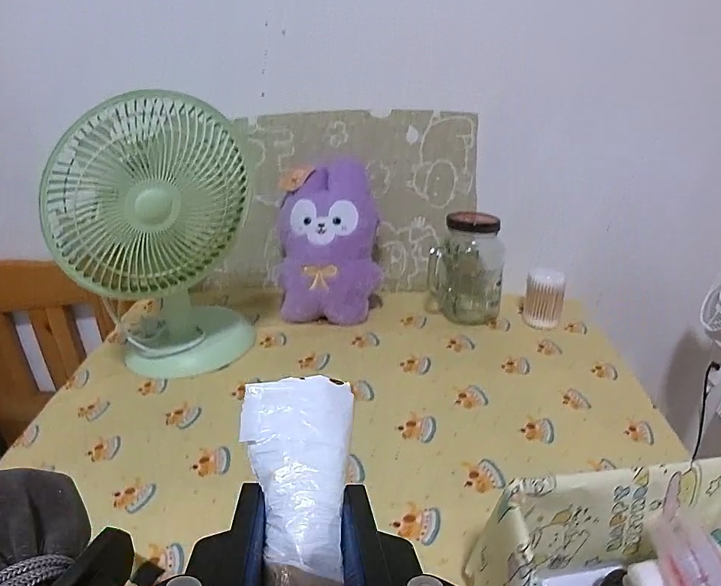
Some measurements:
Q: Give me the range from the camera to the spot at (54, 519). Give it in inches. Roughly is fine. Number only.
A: 4
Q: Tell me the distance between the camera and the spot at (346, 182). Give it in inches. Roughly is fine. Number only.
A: 24
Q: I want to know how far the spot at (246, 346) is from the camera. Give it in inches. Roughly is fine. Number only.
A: 22
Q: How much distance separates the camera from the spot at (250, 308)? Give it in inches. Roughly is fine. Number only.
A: 26
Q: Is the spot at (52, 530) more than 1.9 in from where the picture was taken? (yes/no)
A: yes
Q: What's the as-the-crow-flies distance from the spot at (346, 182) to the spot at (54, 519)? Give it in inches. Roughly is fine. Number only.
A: 22
